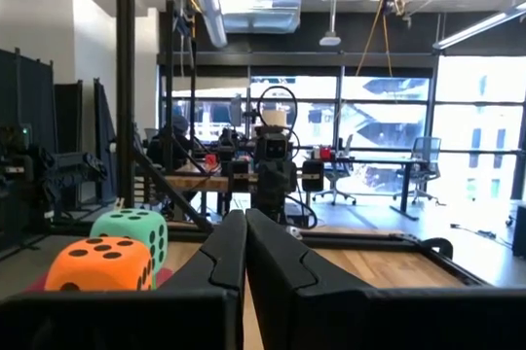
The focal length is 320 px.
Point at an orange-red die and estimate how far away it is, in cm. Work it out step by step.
Pixel: (101, 263)
Edges: (53, 263), (151, 263)
Size in the image = 151 - 53 = 98 px
Physical size: about 9.0 cm
Distance = focal length * physical size / size in the image = 320 * 9.0 / 98 = 29.4 cm
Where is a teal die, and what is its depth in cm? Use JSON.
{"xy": [136, 224], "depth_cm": 39.7}
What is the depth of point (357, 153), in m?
4.692
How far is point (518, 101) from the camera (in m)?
4.252
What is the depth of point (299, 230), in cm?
84.1
